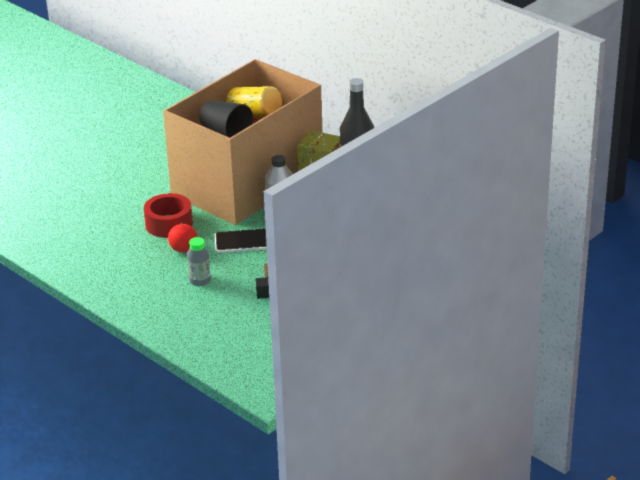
**Question:** Could you estimate how far the phone at pixel [240, 241] is from the camera?
[A] 568 cm
[B] 348 cm
**Answer:** [B]

**Question:** Say which is more distant from the camera: the spot at [162, 89] or the bottle at pixel [198, 263].
[A] the spot at [162, 89]
[B] the bottle at pixel [198, 263]
**Answer:** [A]

**Question:** Are the camera and the can at pixel [257, 99] separated by more than 600 cm?
[A] No
[B] Yes
**Answer:** [A]

